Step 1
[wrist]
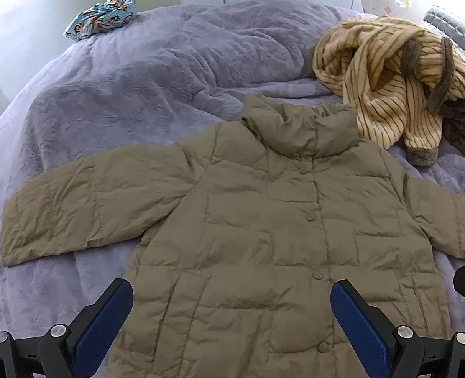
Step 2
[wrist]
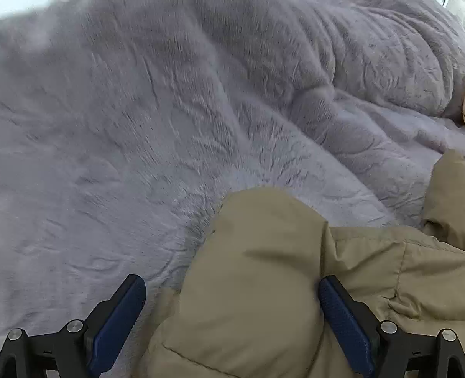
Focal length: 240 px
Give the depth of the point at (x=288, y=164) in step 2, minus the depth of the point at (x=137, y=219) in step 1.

-17.0 cm

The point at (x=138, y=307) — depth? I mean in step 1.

25.3 cm

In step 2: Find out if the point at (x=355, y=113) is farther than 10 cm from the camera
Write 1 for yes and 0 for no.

1

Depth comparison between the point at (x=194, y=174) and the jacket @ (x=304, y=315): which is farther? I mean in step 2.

The point at (x=194, y=174)

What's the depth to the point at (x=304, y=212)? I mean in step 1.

36.8 cm

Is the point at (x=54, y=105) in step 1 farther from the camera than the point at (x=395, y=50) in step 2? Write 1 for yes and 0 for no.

1

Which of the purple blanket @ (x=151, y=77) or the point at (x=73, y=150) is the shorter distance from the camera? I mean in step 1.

The point at (x=73, y=150)

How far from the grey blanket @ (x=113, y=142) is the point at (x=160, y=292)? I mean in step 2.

8.7 cm

